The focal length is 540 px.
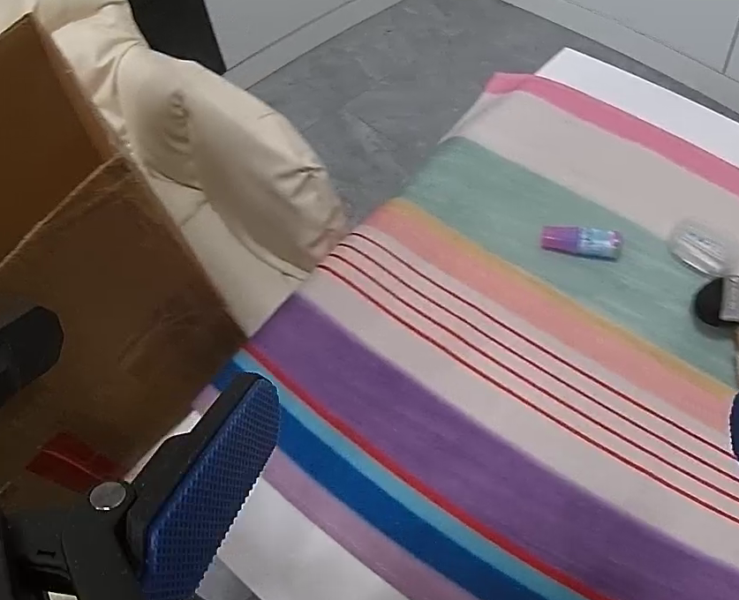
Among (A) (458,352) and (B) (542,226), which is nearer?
(A) (458,352)

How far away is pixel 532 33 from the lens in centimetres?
122.1

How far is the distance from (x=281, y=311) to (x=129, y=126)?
1.010 ft

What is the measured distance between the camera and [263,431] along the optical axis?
113 millimetres

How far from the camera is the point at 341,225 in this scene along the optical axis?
0.424 meters

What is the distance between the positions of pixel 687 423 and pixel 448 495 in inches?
5.95

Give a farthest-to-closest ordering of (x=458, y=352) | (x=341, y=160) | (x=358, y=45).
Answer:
(x=358, y=45)
(x=341, y=160)
(x=458, y=352)

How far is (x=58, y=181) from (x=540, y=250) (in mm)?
463

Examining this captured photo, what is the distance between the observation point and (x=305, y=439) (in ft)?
1.089

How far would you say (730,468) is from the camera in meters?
0.266

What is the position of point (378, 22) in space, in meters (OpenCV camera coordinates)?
(-0.003, -0.743, 1.343)

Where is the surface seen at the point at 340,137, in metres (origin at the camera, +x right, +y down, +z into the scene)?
(-0.070, -0.342, 1.128)

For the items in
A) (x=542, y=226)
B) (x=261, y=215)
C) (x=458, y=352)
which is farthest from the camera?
(x=261, y=215)

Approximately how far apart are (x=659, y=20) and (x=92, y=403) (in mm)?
1258

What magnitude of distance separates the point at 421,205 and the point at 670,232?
0.190 metres

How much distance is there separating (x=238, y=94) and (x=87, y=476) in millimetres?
315

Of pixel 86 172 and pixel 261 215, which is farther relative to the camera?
pixel 86 172

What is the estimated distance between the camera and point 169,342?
0.352 meters

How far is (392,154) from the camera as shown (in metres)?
1.075

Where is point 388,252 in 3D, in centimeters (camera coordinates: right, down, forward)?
(1.4, -3.4, 38.9)

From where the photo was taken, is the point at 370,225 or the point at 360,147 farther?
the point at 360,147

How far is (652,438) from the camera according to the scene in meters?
0.288

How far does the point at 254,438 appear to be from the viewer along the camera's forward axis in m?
0.109
